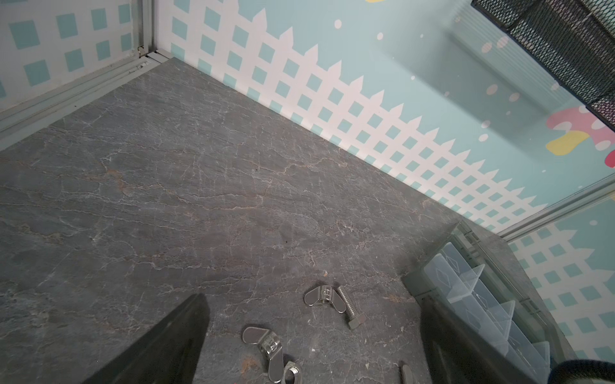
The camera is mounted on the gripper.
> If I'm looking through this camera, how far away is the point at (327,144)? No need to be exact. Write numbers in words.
twenty-two inches
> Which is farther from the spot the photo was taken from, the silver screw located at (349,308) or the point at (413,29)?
the point at (413,29)
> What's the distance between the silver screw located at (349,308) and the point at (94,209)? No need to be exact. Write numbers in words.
thirteen inches
